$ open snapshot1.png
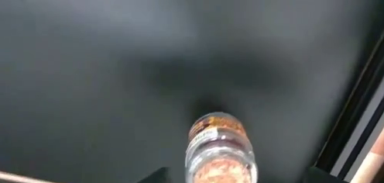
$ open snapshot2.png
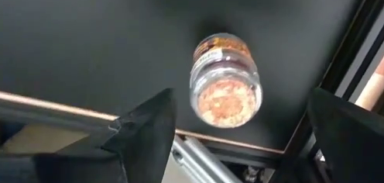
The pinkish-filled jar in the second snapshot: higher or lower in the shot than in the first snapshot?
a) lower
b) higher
b
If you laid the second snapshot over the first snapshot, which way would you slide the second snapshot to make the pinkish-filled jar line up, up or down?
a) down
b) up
a
